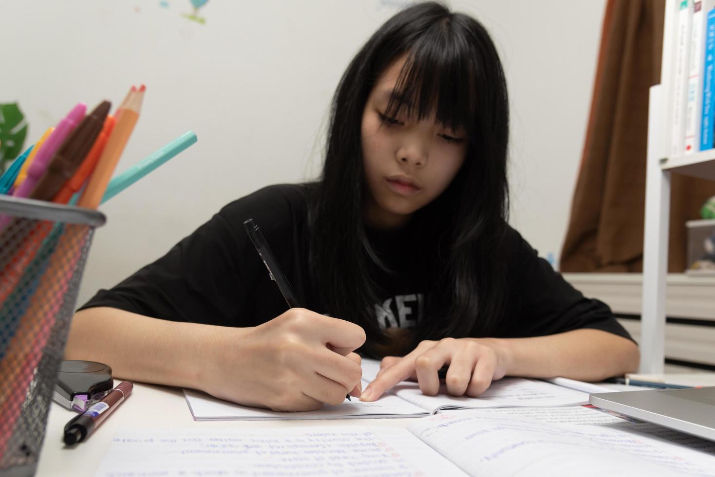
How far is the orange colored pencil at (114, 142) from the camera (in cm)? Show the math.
Opposite edges: (139, 85), (88, 208)
Real size parallel to the image plane ≈ 6.7 cm
Apparent size = √((139 − 88)² + (208 − 85)²) = 133 px
Focal length ≈ 530 px
Depth = focal length × real size ÷ apparent size = 530 × 6.7 ÷ 133 = 26.7 cm
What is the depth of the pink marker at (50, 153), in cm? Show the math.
Opposite edges: (81, 103), (17, 196)
Real size parallel to the image plane ≈ 5.5 cm
Apparent size = √((81 − 17)² + (196 − 103)²) = 113 px
Depth = focal length × real size ÷ apparent size = 530 × 5.5 ÷ 113 = 25.8 cm
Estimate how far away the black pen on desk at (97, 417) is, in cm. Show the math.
Opposite edges: (63, 441), (132, 385)
Real size parallel to the image plane ≈ 6.1 cm
Apparent size = √((132 − 63)² + (441 − 385)²) = 89 px
Depth = focal length × real size ÷ apparent size = 530 × 6.1 ÷ 89 = 36.3 cm
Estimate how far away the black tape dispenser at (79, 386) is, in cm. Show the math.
Opposite edges: (54, 387), (113, 387)
Real size parallel to the image plane ≈ 5.0 cm
Apparent size = 113 − 54 = 59 px
Depth = focal length × real size ÷ apparent size = 530 × 5.0 ÷ 59 = 44.9 cm
